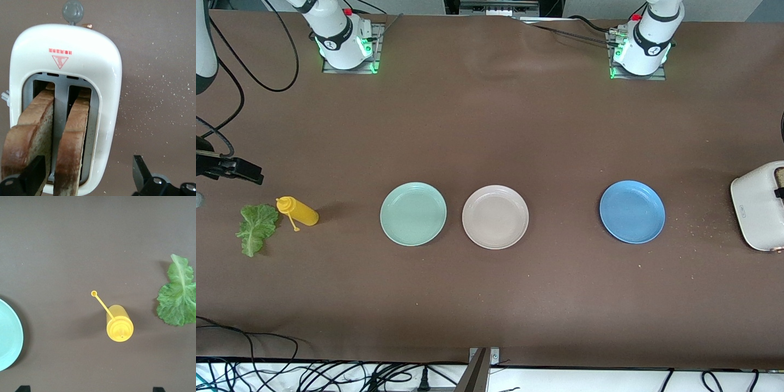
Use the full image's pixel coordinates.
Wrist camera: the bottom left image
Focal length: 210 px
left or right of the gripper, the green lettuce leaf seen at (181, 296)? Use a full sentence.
Relative to my fingers, the green lettuce leaf seen at (181, 296) is on my right.
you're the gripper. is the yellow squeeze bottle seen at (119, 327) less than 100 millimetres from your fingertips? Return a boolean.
False
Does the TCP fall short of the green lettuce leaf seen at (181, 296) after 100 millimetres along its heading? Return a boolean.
True
